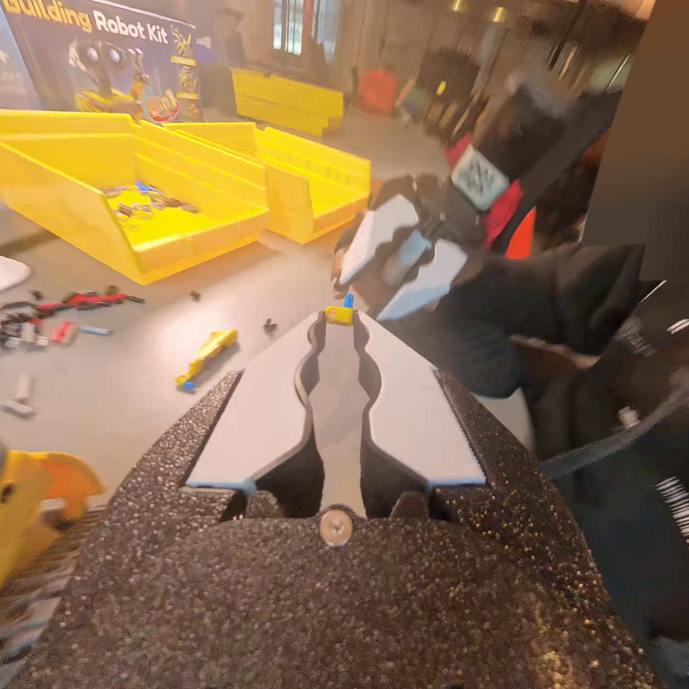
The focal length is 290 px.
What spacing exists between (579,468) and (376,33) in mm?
5663

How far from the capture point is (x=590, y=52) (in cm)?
374.6

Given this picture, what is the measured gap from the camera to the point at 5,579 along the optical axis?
9.7cm

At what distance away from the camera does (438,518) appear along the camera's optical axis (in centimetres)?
6.2

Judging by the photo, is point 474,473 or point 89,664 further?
point 474,473

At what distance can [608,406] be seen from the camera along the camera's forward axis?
0.756 feet

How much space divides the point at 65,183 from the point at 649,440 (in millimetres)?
503

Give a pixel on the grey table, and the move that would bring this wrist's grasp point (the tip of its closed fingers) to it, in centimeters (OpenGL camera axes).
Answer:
[112, 402], offset (-17.8, -5.9, -6.8)

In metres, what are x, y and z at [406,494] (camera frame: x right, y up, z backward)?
(0.013, -0.031, -0.061)

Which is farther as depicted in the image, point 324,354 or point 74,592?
point 324,354

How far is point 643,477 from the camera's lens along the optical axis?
18.0cm

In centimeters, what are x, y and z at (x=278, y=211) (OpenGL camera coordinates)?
(-10.2, 20.7, -45.0)

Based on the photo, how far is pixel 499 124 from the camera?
0.190m

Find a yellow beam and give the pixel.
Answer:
(207, 354)

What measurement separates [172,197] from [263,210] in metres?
0.203

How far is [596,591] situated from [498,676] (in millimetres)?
24

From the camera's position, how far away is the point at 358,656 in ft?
0.127

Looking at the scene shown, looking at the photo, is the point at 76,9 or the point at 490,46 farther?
the point at 490,46

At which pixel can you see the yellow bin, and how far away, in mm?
(112,238), 286 mm

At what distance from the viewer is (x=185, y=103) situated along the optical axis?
540 mm

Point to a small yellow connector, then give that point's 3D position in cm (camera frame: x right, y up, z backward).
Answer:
(338, 315), at (-0.3, 1.5, -14.7)
